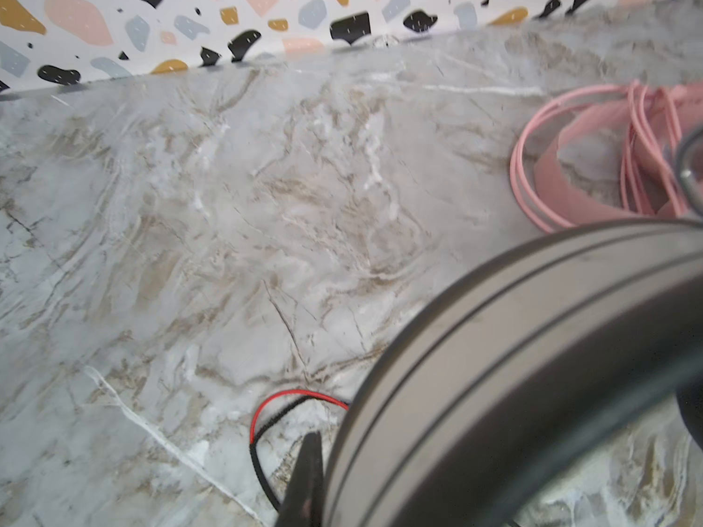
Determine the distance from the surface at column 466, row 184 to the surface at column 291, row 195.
Close to 19.8 cm.
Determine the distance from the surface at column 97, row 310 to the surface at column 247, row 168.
Close to 20.8 cm.
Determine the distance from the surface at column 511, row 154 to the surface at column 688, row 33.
Close to 33.0 cm.
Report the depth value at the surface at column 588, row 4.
Estimated at 49.9 cm.
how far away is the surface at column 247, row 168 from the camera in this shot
Around 36.6 cm.
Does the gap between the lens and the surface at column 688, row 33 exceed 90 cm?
nope
